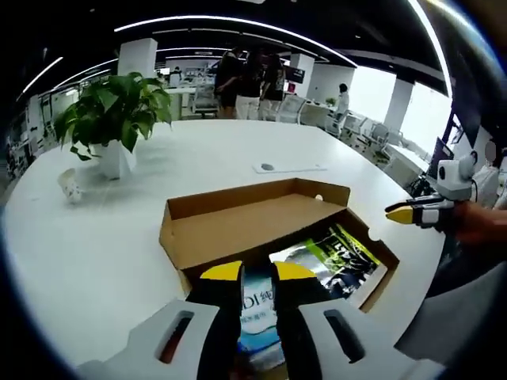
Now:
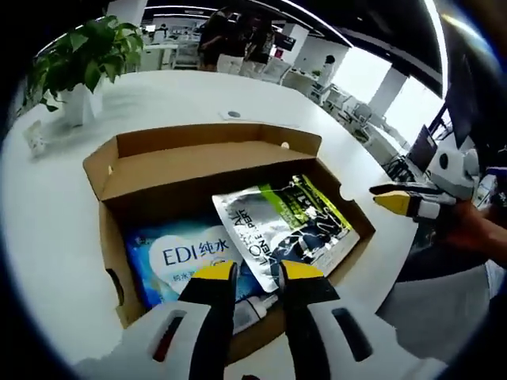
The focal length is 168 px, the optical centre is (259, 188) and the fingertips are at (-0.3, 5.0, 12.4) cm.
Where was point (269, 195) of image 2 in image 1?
[313, 248]
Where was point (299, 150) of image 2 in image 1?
[331, 202]
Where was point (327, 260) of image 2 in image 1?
[361, 292]
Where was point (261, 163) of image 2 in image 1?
[304, 224]
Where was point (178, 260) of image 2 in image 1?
[244, 307]
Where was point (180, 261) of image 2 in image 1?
[246, 308]
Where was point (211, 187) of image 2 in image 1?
[267, 247]
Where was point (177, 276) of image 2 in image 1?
[244, 319]
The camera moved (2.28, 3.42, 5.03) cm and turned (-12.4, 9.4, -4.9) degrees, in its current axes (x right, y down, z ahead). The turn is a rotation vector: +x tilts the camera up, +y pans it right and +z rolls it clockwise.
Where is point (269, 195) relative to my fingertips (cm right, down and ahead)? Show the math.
In image 1: (313, 248)
Lens distortion: too large to triangulate
Depth ≈ 21.1 cm
Right of the camera = (x - centre x) · depth / focal length = (269 - 259) · 21.1 / 168 = 1.3 cm
Down from the camera = (y - centre y) · depth / focal length = (195 - 188) · 21.1 / 168 = 0.9 cm
From the fingertips = (right, down, depth) - fingertips = (1.3, 0.9, 21.1) - (-0.3, 5.0, 12.4) = (1.6, -4.1, 8.7) cm
If I closed now, would that point be between the fingertips? no
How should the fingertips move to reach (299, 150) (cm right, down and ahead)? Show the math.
In image 1: (331, 202)
Lens distortion: too large to triangulate
Depth ≈ 29.0 cm
Right of the camera ≈ 7.2 cm
Down from the camera ≈ -6.8 cm
From the fingertips = (right, down, depth) - fingertips = (7.2, -6.8, 29.0) - (-0.3, 5.0, 12.4) = (7.5, -11.8, 16.6) cm
If I closed now, would that point be between the fingertips? no
